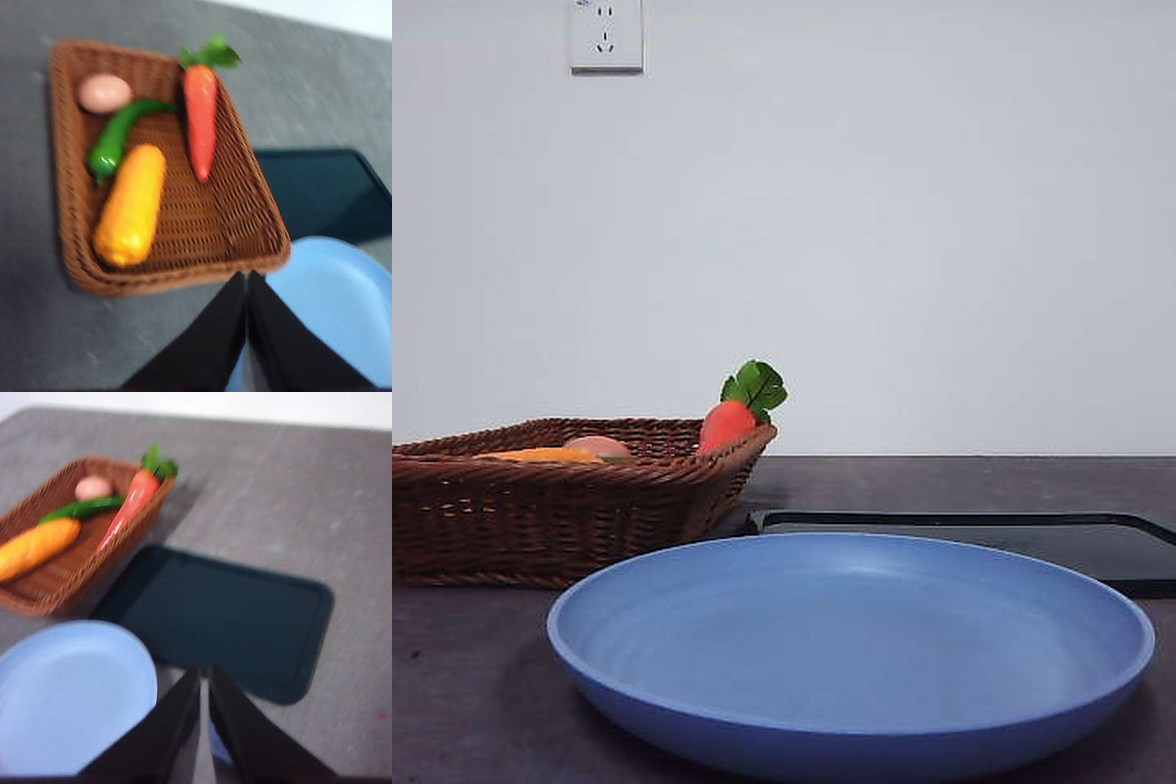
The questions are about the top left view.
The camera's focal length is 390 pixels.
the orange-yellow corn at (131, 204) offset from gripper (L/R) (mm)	left by 100
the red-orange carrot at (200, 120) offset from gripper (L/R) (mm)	left by 54
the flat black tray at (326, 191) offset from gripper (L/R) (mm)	right by 110
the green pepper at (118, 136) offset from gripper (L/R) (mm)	left by 131
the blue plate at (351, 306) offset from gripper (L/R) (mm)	right by 118
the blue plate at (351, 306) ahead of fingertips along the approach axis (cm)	26.1
